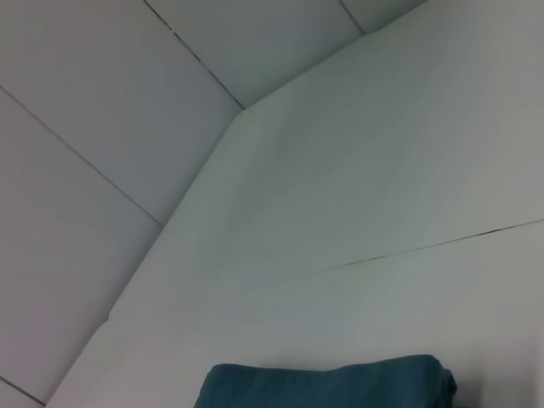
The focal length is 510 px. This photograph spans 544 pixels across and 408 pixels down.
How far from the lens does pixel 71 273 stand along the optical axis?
0.933 m

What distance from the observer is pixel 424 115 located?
620mm

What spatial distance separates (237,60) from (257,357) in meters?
0.826

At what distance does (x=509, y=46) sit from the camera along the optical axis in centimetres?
59.2

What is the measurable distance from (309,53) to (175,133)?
342 mm

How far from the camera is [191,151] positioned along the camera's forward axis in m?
1.174

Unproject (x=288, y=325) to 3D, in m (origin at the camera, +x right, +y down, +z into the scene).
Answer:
(0.012, 0.120, 0.515)

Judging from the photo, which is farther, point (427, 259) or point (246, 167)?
point (246, 167)

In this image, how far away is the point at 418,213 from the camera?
0.493 m

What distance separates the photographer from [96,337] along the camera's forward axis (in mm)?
901

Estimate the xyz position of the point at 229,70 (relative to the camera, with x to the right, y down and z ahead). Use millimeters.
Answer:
(-110, -318, 1216)

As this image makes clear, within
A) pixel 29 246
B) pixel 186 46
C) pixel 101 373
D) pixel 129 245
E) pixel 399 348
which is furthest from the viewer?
pixel 186 46

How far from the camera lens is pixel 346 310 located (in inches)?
18.45

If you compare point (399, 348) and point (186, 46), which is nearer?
point (399, 348)

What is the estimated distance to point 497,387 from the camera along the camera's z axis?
31.8cm

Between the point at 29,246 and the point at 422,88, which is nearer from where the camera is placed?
the point at 422,88

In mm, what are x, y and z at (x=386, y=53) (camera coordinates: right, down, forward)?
(181, -253, 855)

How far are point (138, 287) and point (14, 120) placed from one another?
366mm

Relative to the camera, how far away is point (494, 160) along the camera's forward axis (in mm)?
471

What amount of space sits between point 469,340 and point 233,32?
0.928 metres

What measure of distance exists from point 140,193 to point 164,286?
0.954ft

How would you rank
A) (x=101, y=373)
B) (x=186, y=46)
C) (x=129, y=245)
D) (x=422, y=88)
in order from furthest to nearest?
(x=186, y=46) > (x=129, y=245) > (x=101, y=373) > (x=422, y=88)

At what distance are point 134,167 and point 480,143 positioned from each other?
0.747 meters
